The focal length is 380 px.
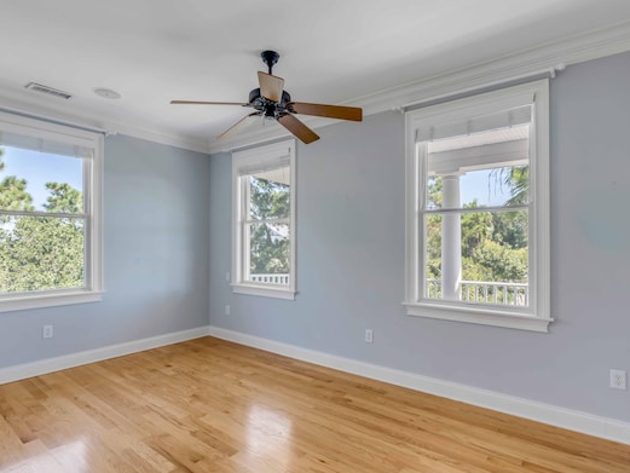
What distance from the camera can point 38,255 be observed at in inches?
147

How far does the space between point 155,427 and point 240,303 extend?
7.36 ft

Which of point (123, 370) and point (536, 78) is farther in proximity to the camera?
point (123, 370)

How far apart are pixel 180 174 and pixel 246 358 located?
2435mm

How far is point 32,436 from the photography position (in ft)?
8.16

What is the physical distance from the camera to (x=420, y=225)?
334 centimetres

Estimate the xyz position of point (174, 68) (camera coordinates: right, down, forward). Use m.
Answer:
(-1.09, -1.31, 2.99)

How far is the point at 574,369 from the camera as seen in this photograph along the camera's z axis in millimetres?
2580

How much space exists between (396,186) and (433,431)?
1.96 meters

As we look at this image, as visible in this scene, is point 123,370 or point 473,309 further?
point 123,370

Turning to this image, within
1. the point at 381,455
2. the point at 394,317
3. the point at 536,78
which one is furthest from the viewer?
the point at 394,317

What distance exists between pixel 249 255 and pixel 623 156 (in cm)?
380

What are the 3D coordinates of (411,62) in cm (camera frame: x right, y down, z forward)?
(73, -132, 291)

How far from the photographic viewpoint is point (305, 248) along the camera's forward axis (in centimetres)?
412

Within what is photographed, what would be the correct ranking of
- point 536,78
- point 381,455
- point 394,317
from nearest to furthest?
point 381,455 → point 536,78 → point 394,317

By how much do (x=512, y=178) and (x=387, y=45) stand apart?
1.35 metres

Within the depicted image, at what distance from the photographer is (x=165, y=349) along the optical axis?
14.8 feet

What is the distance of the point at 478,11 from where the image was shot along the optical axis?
7.43 ft

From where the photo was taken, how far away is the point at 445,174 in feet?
10.7

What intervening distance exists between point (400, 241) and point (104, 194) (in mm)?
3163

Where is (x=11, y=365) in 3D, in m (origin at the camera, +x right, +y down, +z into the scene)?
(-2.75, 1.18, 3.49)

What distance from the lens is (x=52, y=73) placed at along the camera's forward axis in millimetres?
3070

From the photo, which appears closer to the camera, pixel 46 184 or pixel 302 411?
pixel 302 411
